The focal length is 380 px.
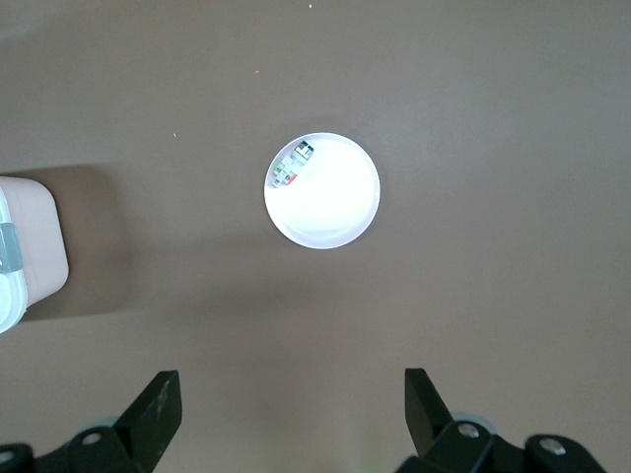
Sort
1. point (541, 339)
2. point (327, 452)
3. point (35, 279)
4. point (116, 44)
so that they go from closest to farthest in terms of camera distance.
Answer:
1. point (35, 279)
2. point (116, 44)
3. point (541, 339)
4. point (327, 452)

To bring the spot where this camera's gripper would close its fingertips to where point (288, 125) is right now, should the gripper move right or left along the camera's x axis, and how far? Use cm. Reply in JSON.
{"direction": "left", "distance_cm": 3.7}

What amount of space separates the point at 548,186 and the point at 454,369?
345 mm

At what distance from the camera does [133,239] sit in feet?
2.123

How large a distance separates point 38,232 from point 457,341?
0.697 m

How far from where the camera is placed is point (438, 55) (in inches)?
23.23

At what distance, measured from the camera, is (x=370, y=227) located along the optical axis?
0.633 metres

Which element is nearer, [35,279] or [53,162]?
[35,279]

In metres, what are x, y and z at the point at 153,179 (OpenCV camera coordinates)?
(-0.273, -0.097, 0.631)

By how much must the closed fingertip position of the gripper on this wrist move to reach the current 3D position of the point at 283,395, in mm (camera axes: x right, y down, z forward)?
(-51, 223, 518)

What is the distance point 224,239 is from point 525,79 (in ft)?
1.790

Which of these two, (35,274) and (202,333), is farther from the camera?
(202,333)

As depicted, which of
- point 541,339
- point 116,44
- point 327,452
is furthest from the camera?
point 327,452

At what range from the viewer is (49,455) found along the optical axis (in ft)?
0.349

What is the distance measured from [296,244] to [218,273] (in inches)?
5.62

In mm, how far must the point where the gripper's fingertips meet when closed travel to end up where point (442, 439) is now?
75

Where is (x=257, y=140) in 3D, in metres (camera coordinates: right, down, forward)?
(-0.097, -0.158, 0.617)

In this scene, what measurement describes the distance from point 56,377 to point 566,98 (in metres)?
0.993

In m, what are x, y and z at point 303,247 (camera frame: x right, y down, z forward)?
(-0.025, 0.016, 0.641)

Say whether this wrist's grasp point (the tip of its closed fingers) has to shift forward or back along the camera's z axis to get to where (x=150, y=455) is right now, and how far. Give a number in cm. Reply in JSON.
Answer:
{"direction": "back", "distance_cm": 3.7}

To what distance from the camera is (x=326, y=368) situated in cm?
67.1

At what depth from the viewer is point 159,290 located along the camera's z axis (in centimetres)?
65.9

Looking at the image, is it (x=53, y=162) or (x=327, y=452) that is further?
(x=327, y=452)

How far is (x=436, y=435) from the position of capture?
11.4 centimetres

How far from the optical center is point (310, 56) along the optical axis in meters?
0.596

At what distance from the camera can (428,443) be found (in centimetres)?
11.9

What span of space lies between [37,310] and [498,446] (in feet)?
2.597
